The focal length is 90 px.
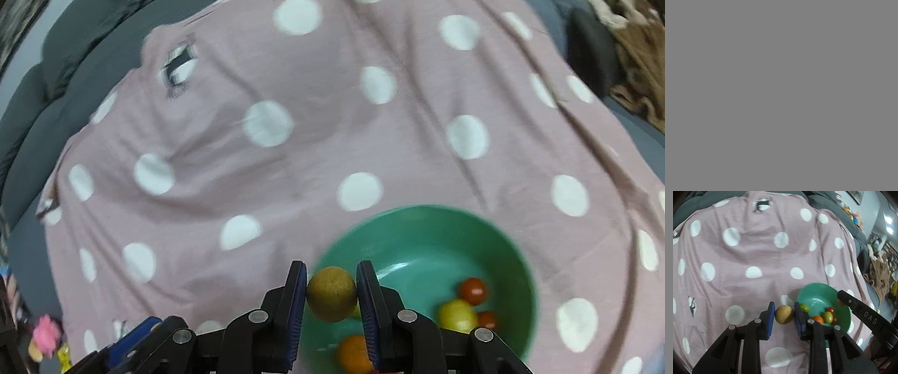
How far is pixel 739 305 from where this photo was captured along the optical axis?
0.849 feet

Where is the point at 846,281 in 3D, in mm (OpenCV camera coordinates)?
(360, -7, 420)

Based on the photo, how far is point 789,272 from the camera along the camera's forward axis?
415 millimetres

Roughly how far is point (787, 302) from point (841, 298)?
0.571ft

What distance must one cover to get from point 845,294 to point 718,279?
14.53 inches

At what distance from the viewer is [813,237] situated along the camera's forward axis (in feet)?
1.361

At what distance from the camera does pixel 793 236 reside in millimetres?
342

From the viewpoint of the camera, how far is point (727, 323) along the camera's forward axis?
205mm

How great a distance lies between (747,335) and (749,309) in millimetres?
211

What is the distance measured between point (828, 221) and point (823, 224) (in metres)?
0.044

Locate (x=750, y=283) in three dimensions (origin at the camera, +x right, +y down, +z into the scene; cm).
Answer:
(-12.7, 0.2, 29.9)

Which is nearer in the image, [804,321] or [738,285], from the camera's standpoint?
[804,321]

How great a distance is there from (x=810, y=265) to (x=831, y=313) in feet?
0.886

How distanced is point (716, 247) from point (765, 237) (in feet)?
0.639

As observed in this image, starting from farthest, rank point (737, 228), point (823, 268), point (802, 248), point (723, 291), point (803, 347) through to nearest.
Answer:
point (823, 268) → point (802, 248) → point (723, 291) → point (737, 228) → point (803, 347)

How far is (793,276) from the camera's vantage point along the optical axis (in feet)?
1.329

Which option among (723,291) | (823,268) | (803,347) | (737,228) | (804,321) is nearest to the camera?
(804,321)

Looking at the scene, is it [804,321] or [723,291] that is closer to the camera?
[804,321]

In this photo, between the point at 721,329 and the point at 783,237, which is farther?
the point at 783,237

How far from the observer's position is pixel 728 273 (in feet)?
0.913

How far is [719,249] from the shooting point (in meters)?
0.240

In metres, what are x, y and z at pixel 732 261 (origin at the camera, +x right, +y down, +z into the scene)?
(-0.206, -0.082, 0.288)

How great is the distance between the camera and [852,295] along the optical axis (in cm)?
39.6
